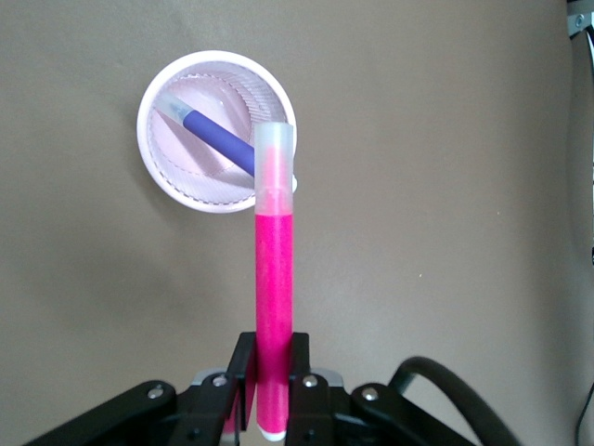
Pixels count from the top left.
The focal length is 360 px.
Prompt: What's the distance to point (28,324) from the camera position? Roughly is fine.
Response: Around 29 cm.

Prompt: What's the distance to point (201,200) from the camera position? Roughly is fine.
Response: Around 22 cm.

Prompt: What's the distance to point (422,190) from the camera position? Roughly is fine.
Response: Around 40 cm.

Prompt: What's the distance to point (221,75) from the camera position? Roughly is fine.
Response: Around 26 cm.

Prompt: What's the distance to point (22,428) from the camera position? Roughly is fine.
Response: Around 31 cm.

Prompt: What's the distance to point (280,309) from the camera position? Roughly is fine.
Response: Around 14 cm.

